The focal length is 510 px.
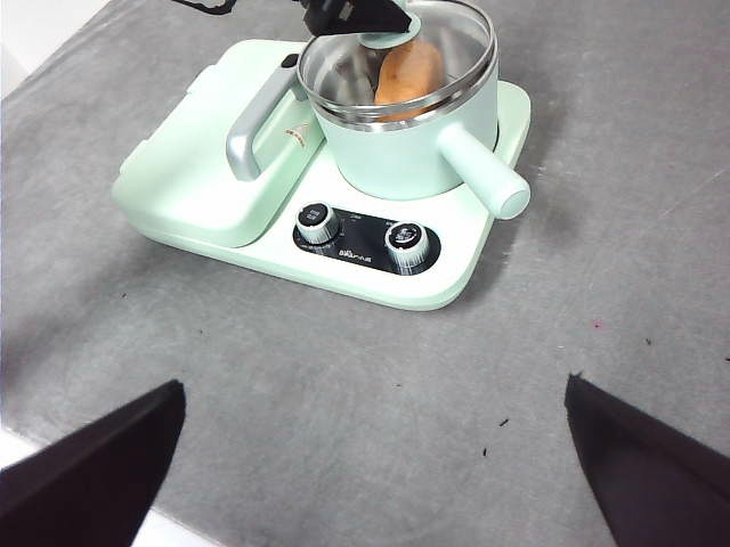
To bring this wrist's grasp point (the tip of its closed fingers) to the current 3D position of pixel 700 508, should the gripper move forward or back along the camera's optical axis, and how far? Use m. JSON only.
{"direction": "back", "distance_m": 0.045}

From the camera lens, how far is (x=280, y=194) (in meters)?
0.467

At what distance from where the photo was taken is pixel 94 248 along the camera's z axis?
0.581 metres

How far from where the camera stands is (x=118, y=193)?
490 mm

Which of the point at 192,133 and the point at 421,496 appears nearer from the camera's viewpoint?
the point at 421,496

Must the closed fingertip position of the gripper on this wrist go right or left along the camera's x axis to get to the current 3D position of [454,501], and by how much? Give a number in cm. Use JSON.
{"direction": "right", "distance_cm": 5.4}

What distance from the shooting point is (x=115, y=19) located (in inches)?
35.53

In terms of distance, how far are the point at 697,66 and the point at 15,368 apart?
29.72 inches

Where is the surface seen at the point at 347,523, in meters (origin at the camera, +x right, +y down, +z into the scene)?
(-0.019, 0.177, 0.363)

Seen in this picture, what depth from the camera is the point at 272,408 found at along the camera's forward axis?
0.425 metres

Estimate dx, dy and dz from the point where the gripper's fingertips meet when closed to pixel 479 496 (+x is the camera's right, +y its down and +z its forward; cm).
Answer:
(7.1, 12.4, 23.1)

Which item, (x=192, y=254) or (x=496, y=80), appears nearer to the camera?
(x=496, y=80)

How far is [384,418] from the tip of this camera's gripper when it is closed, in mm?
288

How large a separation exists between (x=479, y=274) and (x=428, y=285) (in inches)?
3.10

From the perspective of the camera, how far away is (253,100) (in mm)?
459

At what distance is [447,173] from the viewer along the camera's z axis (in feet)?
1.383

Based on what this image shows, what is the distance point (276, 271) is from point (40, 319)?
0.278 meters

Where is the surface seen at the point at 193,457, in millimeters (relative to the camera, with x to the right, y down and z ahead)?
(-145, 150, 416)

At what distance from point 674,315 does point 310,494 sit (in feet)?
1.002

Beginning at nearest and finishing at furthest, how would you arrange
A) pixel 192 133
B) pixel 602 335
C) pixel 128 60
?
pixel 602 335
pixel 192 133
pixel 128 60

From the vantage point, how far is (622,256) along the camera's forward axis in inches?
16.99

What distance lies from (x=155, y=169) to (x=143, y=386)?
0.669ft

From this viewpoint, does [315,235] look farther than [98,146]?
No

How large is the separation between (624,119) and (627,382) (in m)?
0.279

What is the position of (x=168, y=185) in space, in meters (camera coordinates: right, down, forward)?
(-0.191, -0.080, 0.478)

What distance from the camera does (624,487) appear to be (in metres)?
0.097

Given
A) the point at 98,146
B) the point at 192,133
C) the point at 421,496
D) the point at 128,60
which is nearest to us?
the point at 421,496
